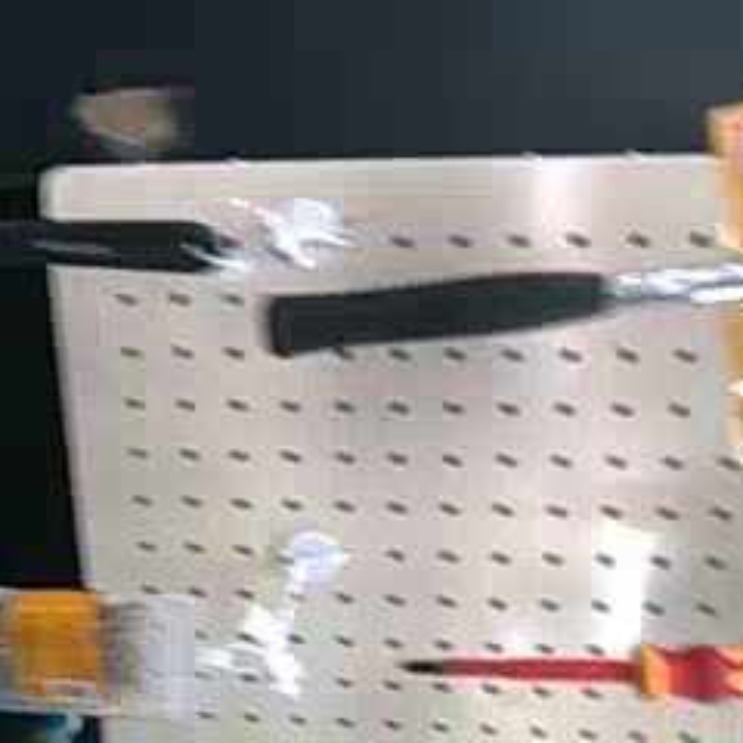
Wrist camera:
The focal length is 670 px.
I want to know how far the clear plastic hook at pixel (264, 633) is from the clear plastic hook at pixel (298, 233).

About 9.3 in.

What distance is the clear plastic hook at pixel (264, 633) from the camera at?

About 15.9 in.

